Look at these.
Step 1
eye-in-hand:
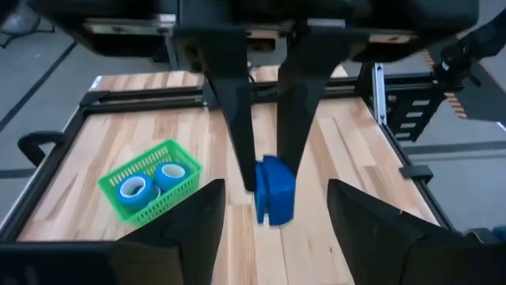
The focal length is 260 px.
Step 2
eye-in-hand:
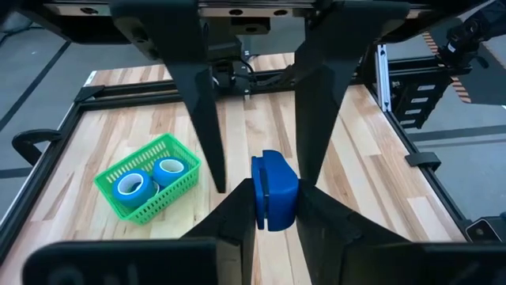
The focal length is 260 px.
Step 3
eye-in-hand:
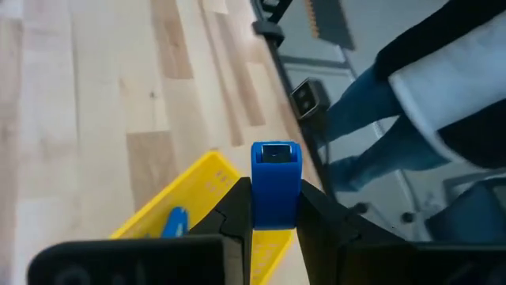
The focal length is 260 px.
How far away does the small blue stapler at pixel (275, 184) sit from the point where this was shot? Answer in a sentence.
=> The z-distance from the camera to the small blue stapler at pixel (275, 184) is 0.090 m.
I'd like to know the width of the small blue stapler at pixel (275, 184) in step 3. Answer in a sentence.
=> The small blue stapler at pixel (275, 184) in step 3 is approximately 0.018 m in width.
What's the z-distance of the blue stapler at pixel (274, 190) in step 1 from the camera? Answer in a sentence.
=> Measured from the camera, the blue stapler at pixel (274, 190) in step 1 is 0.101 m away.
